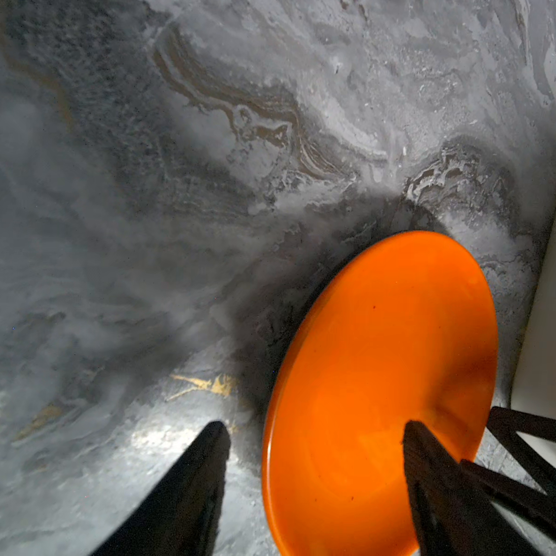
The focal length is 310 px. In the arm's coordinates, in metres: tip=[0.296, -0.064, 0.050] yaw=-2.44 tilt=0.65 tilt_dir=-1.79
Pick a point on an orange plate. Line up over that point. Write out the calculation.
Orange plate: pixel (390, 357)
Where the gripper would land: (280, 402)
Error right in the picture ≈ 0.065 m
Error up in the picture ≈ -0.002 m
Picture right, in the arm's axes = (cos(yaw), sin(yaw)) = (cos(-2.44), sin(-2.44)) = (-0.764, -0.645)
Picture up, in the arm's axes = (-sin(yaw), cos(yaw)) = (0.645, -0.764)
Move = error right × picture right + error up × picture up = 0.065 × (-0.764, -0.645) + (-0.002) × (0.645, -0.764) = (-0.051, -0.040) m
Goal = tip + move = (0.296, -0.064) + (-0.051, -0.040) = (0.245, -0.104) m
Length of the move = √((-0.051)² + (-0.040)²) = 0.065 m
Lined up before the move (within 0.02 m)? 0.065 ≥ 0.02, so no
